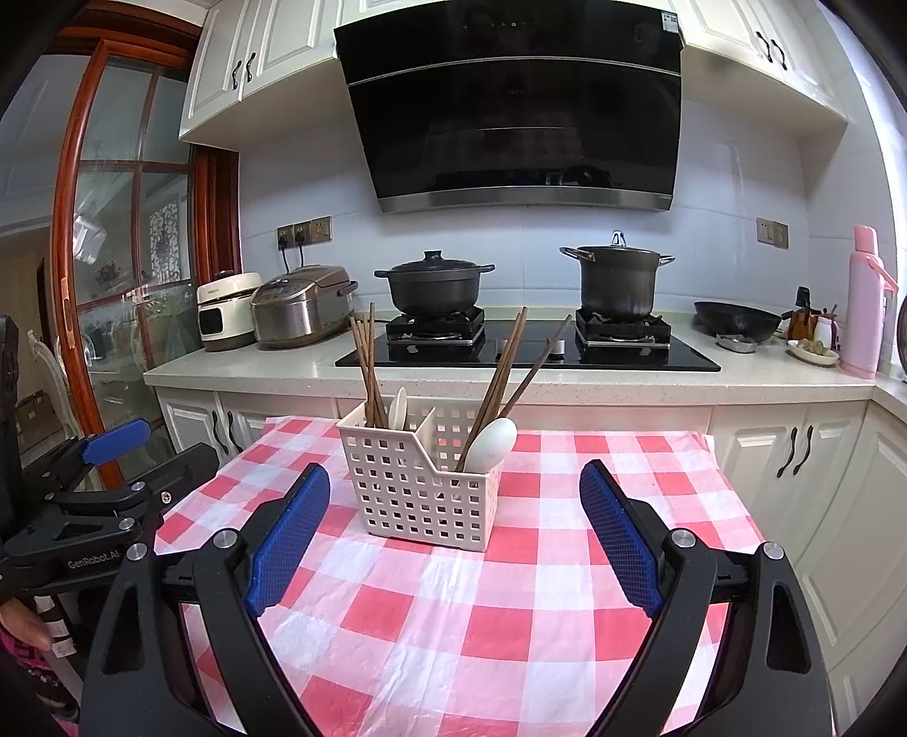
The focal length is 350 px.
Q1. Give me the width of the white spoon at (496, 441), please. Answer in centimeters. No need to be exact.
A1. 3 centimeters

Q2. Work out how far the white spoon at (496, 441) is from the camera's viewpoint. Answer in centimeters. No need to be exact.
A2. 29 centimeters

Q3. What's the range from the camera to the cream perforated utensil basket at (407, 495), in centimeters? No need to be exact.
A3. 33 centimeters

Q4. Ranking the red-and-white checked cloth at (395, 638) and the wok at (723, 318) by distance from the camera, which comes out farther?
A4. the wok

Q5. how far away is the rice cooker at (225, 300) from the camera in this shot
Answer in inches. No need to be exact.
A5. 36 inches

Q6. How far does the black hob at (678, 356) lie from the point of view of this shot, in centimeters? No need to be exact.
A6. 63 centimeters

